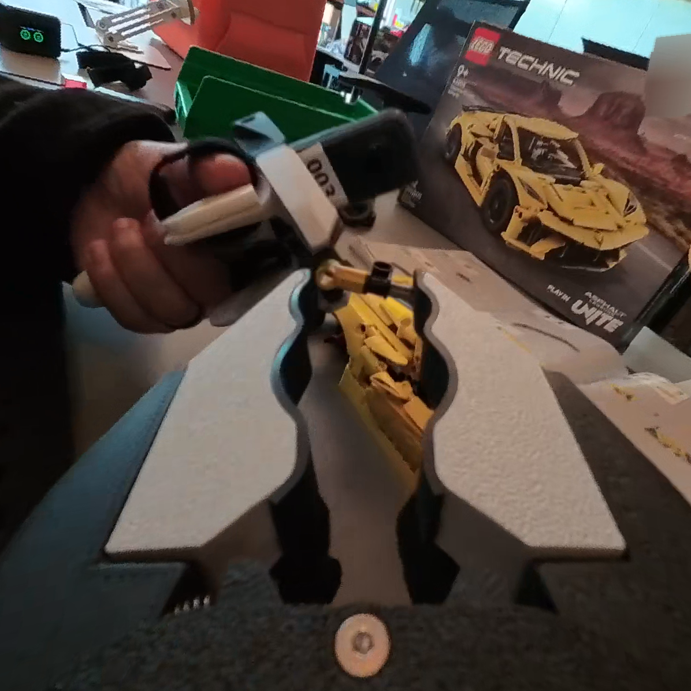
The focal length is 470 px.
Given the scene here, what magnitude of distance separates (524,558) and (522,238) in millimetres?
573

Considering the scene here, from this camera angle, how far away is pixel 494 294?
0.531m

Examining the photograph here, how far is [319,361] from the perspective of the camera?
34.1 centimetres

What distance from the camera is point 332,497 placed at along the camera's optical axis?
0.819 feet

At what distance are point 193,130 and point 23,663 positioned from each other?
1.985 ft

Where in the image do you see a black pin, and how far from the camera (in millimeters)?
[382,277], 147 millimeters

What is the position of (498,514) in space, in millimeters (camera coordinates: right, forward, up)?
(23, 67, -24)

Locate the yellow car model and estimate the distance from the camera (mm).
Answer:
(386, 364), 293 mm

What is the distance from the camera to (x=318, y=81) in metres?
1.444

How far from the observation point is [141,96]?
74.1cm

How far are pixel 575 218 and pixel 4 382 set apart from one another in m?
0.546

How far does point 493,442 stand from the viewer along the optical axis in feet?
0.255

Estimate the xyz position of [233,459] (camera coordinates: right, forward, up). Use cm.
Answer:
(-1.8, 7.8, -1.8)

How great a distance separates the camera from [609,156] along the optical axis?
48.5cm

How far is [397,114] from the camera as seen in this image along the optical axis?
10.22 inches

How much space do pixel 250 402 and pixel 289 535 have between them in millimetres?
25
